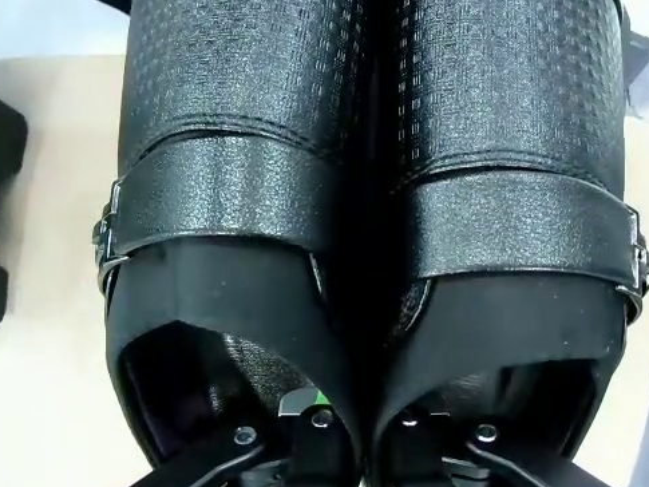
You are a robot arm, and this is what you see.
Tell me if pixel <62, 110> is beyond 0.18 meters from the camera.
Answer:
Yes.
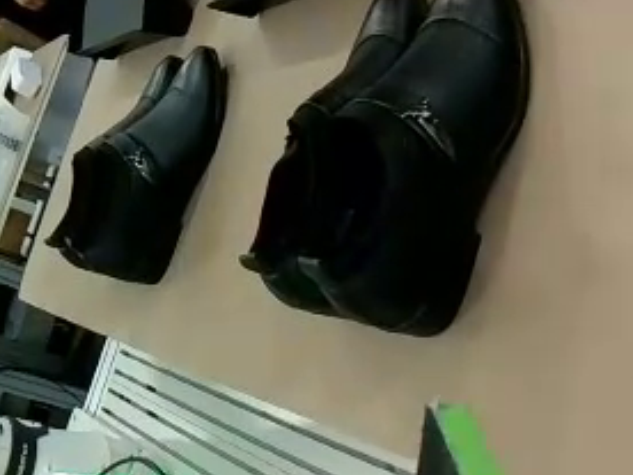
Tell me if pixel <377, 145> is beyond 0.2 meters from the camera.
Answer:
Yes.
